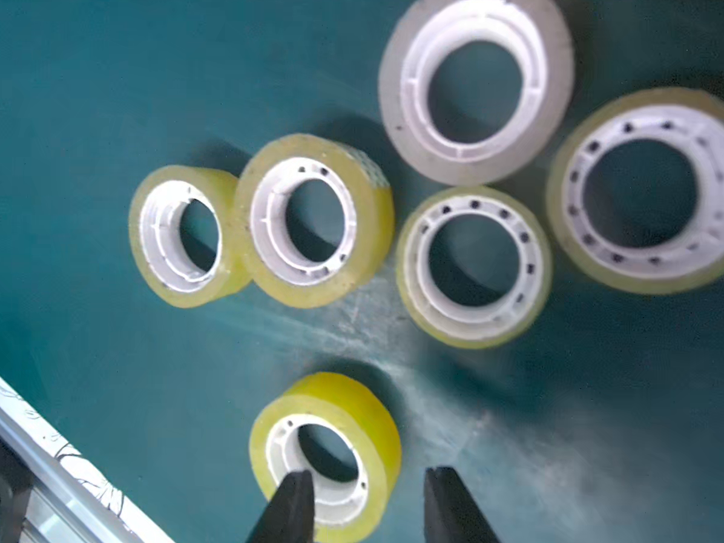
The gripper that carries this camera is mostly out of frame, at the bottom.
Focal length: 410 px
Operator: Relative to my gripper, is the yellowish roll at column 189, row 286 on the left or the right?
Robot: Left.
Operator: Determine the left-right offset of the yellow-green tape roll at column 464, row 326 from the fingertips. No need to be exact.
Robot: 3 cm to the right.
Operator: With 3 cm more along my pointing direction, would I still be short of the yellowish roll at column 189, row 286? True or false?
Robot: True.
Operator: Give the along-axis distance from the fingertip plane to the yellow-green tape roll at column 464, row 326. No need to be exact.
Robot: About 3 cm.
